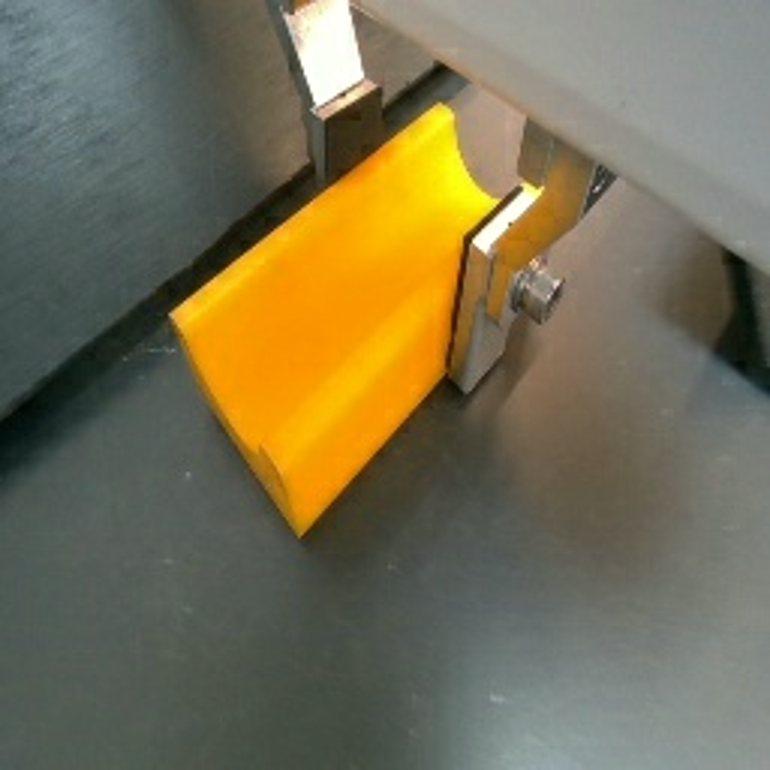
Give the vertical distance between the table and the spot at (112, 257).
It's 0.02 m up.
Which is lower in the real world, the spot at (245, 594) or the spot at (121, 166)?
It's the spot at (245, 594).
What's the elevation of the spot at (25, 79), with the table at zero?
It's 0.05 m up.
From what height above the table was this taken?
It's 0.11 m up.
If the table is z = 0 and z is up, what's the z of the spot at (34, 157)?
It's 0.04 m up.
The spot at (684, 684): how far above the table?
It's 0.00 m up.
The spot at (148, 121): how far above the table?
Its height is 0.03 m.
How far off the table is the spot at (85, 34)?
Its height is 0.05 m.
